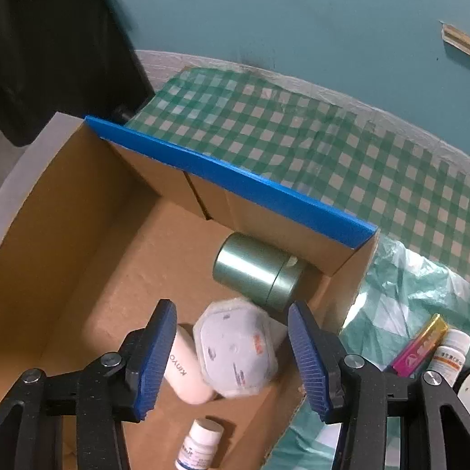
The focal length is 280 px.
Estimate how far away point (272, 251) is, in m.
0.200
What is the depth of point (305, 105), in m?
0.690
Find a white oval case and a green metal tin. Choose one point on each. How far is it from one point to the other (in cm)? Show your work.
White oval case: pixel (188, 374), depth ≈ 18.9 cm
Green metal tin: pixel (258, 277), depth ≈ 19.4 cm
Difference across the image ≈ 9.0 cm
Depth difference = 19.4 - 18.9 = 0.5 cm
Total distance = sqrt(difference across the image^2 + depth difference^2) = sqrt(9.0^2 + 0.5^2) = 9.0 cm
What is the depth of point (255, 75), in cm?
75.0
